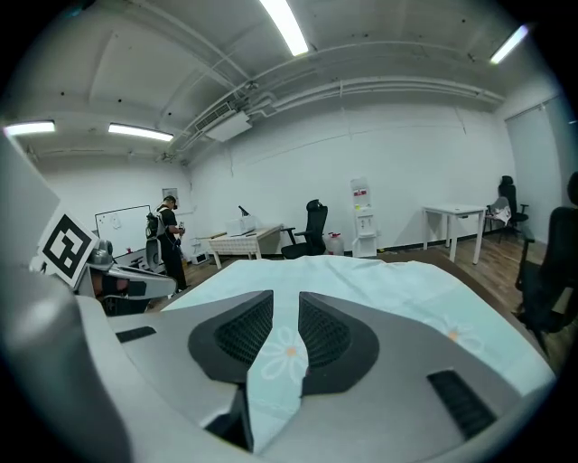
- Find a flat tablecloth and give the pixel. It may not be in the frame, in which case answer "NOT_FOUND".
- [378, 279]
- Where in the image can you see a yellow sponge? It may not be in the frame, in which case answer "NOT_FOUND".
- NOT_FOUND
